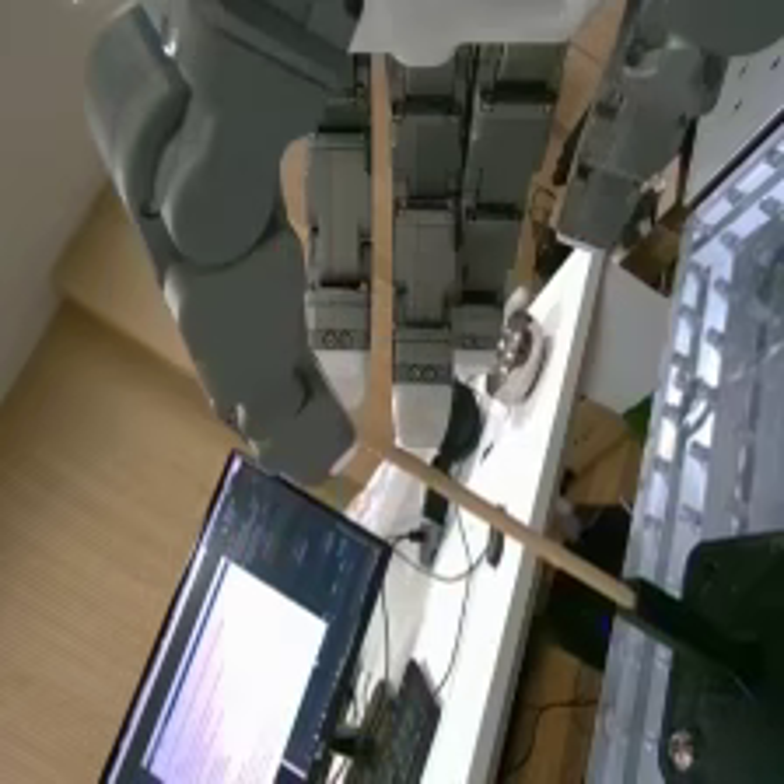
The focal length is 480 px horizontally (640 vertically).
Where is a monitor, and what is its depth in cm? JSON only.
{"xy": [250, 673], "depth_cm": 80.8}
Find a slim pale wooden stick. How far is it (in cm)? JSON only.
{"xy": [554, 554], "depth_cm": 16.1}
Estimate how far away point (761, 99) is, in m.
0.283
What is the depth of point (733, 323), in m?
0.241
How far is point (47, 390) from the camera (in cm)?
247.3
